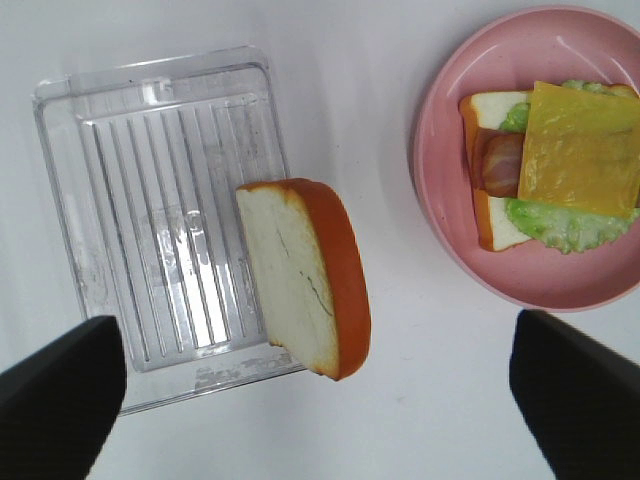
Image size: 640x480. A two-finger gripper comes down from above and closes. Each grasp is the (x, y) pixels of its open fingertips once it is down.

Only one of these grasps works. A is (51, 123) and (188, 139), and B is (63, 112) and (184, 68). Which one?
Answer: B

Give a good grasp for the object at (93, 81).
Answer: [[105, 62], [128, 122]]

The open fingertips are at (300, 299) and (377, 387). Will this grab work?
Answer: No

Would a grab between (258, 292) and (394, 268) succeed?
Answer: Yes

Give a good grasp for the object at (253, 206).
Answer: [[262, 337], [406, 313]]

